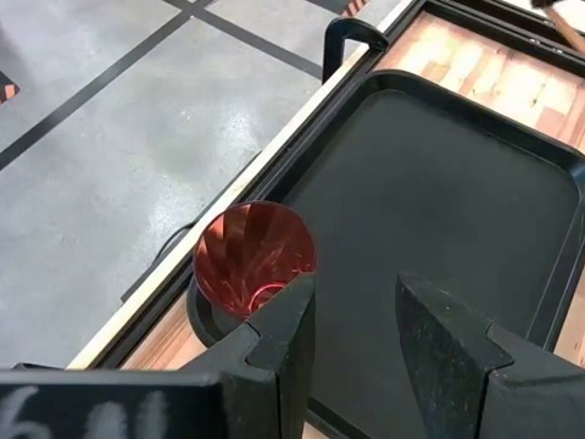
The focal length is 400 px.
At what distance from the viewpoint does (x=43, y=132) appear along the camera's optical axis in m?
1.726

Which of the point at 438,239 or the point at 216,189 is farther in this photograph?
the point at 216,189

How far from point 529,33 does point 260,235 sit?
582 millimetres

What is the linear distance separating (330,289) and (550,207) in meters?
0.299

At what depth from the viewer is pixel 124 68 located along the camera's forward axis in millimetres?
1894

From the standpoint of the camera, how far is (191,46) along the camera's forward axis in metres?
1.951

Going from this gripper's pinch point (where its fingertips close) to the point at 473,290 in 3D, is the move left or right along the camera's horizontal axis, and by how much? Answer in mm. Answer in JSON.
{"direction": "right", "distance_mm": 184}

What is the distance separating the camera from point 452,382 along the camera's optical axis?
6.9 centimetres

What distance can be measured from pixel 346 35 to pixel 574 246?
1.423ft

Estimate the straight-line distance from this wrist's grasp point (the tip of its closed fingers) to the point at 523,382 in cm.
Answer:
6.0

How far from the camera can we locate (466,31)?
63.2 cm

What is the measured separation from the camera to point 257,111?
5.660 feet

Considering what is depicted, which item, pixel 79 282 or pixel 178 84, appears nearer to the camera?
pixel 79 282

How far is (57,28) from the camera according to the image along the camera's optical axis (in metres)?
2.054

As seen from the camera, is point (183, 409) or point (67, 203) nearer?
point (183, 409)

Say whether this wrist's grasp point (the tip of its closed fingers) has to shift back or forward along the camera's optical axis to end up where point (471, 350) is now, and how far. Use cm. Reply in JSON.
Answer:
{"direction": "back", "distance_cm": 4.5}

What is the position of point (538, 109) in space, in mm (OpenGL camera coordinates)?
(360, 162, -550)

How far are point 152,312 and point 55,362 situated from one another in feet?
3.551

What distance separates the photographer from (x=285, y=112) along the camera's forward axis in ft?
5.635

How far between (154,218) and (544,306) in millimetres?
1344

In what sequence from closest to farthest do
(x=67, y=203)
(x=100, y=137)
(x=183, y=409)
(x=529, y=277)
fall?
(x=183, y=409)
(x=529, y=277)
(x=67, y=203)
(x=100, y=137)

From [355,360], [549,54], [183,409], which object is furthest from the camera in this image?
[549,54]

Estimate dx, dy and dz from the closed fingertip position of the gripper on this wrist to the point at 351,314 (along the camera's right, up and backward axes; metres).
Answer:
(0.045, -0.082, -0.312)

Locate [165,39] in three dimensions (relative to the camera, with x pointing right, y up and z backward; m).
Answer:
(-0.619, 0.879, -1.984)

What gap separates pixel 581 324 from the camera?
404 mm

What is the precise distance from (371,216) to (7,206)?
1.580 metres

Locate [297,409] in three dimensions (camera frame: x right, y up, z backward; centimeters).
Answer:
(0.1, -3.8, -7.8)
